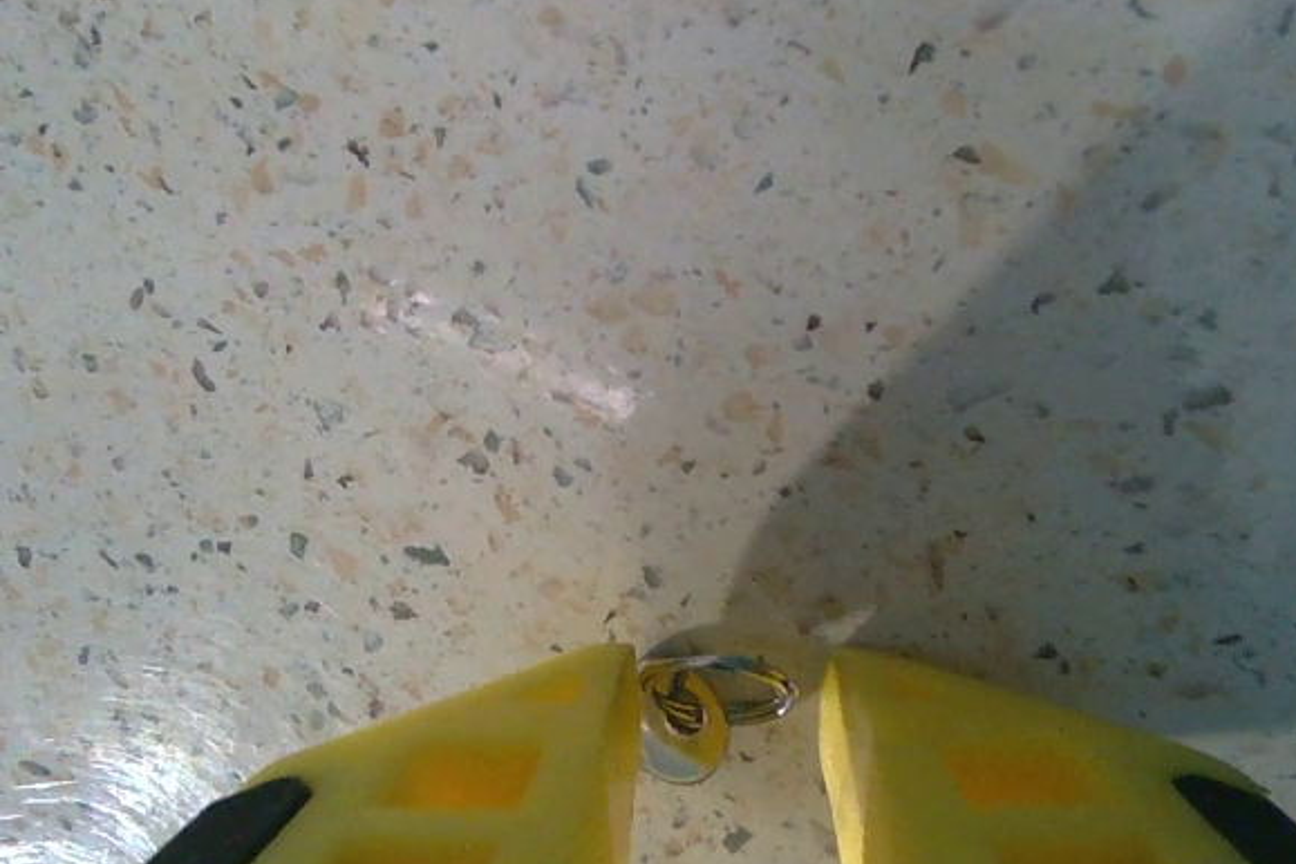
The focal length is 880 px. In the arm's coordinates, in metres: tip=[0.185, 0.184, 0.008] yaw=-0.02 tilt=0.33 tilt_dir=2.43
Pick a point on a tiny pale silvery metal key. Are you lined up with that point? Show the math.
Tiny pale silvery metal key: at (677, 728)
Spot straight below the gripper: (735, 678)
Error right in the image ~ -0.006 m
Error up in the image ~ -0.005 m
Image right, in the arm's axes = (cos(yaw), sin(yaw)) = (cos(-0.02), sin(-0.02)) = (1.000, -0.020)
Image up, in the arm's axes = (-sin(yaw), cos(yaw)) = (0.020, 1.000)
Move = error right * image right + error up * image up = -0.006 * (1.000, -0.020) + (-0.005) * (0.020, 1.000) = (-0.006, -0.005) m
Target = tip + move = (0.185, 0.184) + (-0.006, -0.005) = (0.179, 0.179) m
Length of the move = sqrt((-0.006)**2 + (-0.005)**2) = 0.008 m
Lined up (within 0.02 m)? 0.008 < 0.02, so yes
